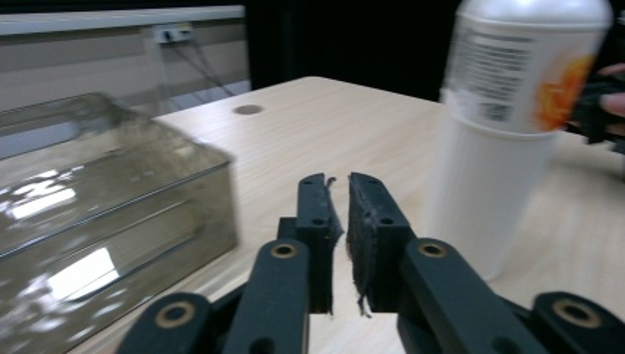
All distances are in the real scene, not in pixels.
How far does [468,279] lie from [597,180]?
0.404m

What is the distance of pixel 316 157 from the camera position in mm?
396

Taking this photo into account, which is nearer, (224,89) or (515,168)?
(515,168)

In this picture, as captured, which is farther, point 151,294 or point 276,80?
point 276,80

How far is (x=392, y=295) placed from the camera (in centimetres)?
8.1

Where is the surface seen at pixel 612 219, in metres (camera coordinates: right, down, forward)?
(0.274, 0.038, 0.288)

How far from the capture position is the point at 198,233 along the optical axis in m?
0.226

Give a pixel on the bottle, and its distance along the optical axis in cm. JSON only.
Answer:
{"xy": [509, 133], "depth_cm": 16.7}

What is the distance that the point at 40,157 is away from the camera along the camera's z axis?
0.347m

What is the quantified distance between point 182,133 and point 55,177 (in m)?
0.202

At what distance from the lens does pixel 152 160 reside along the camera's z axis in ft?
1.051

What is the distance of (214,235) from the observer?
0.237 metres

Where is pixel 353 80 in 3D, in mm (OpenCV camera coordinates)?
(182, -418, 1384)

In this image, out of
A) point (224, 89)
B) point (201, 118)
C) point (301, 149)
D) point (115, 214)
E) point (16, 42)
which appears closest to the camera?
point (115, 214)

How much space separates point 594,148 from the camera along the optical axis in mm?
419

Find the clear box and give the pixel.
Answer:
(95,214)

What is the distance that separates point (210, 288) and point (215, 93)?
1.704 metres

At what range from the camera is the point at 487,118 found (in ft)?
0.559

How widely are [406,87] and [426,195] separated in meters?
1.013
